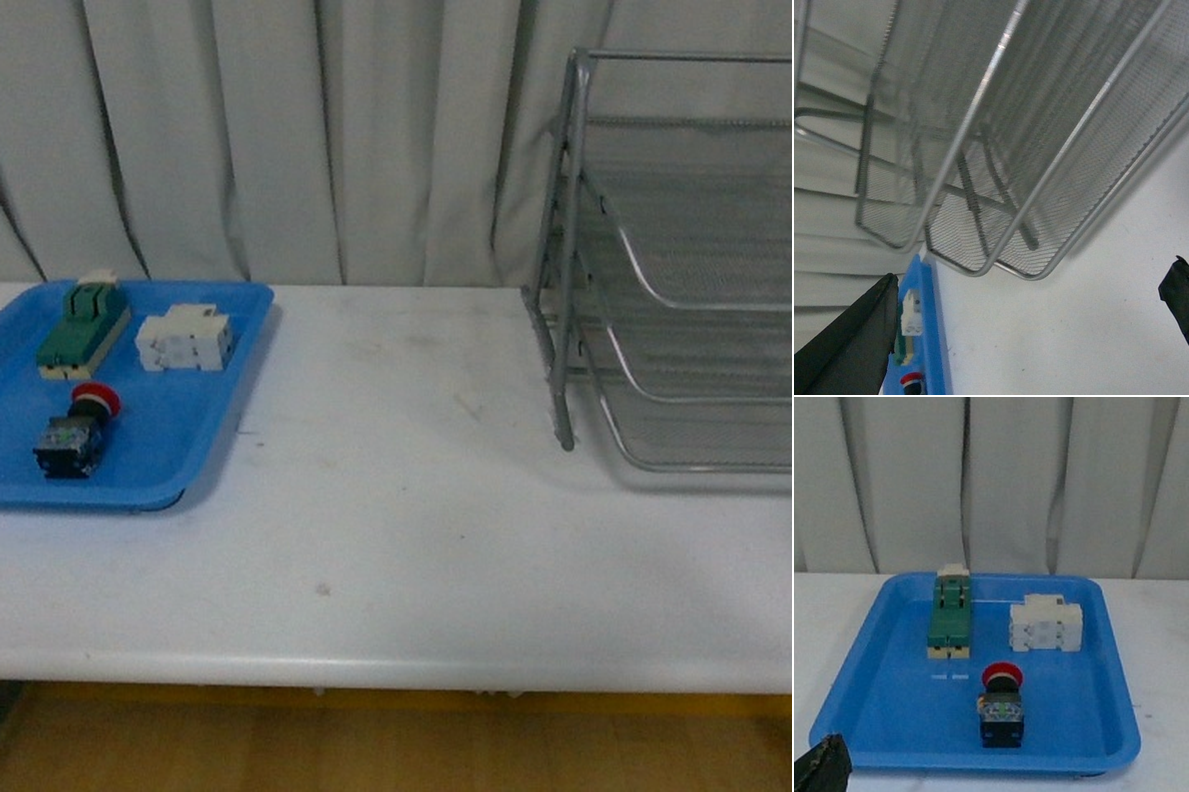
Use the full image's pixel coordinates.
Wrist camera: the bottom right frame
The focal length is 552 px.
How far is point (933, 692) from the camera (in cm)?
53.4
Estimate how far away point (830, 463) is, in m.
0.66
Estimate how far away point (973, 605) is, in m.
0.68
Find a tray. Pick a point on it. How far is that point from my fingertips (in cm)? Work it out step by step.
Where the fingertips would meet: pixel (1060, 743), depth ≈ 10.2 cm
Tray: pixel (896, 703), depth ≈ 51.8 cm
Forward = object depth - fingertip depth = 51.8 - 10.2 = 41.6 cm
Right of the fingertips ≈ -11.8 cm
Down from the fingertips ≈ 5.0 cm
Straight-line distance = sqrt(forward^2 + right^2 + down^2) = sqrt(41.6^2 + (-11.8)^2 + 5.0^2) = 43.5 cm
